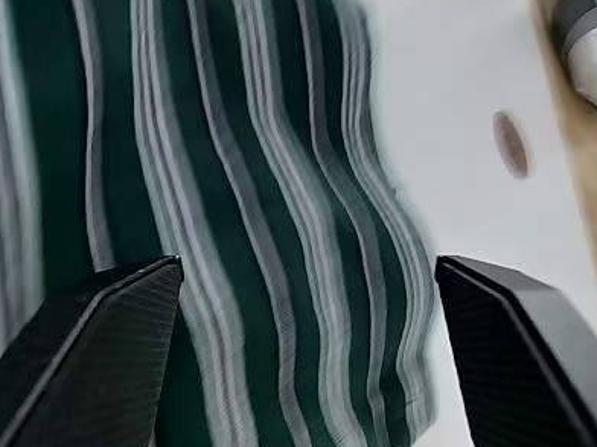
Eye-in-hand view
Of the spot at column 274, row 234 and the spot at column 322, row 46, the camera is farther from the spot at column 322, row 46.
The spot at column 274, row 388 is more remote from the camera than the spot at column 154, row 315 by 32 millimetres.
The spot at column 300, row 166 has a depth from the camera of 152 millimetres.
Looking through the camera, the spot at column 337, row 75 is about 177 millimetres away.
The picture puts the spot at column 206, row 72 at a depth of 138 millimetres.
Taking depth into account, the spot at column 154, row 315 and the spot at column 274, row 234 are 54 millimetres apart.
